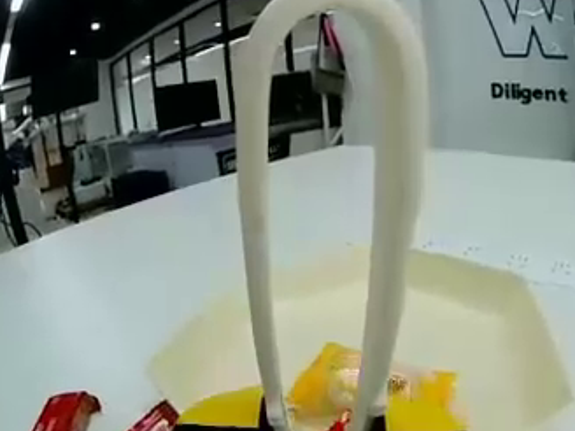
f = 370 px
### does the yellow packet at [339, 372] sit closer to the lens than the point at [333, 141] does
Write 1 for yes and 0 for no.
1

### the point at [498, 246] or the cream tray at [514, 333] nearer to camera
The cream tray at [514, 333] is closer to the camera.

### How far away does the point at [360, 107] sit from the point where this was shot? No need to be exact.
Looks like 249 centimeters.

### What's the z-distance of the point at [319, 139] from the camera? No need to be exact.
Depth: 261 centimeters.

### Does the point at [56, 270] or the point at [461, 356] sit farther from the camera?
Looks like the point at [56, 270].

### Give me the range from the camera to the point at [498, 274]. No need to be exact.
About 21 centimeters.

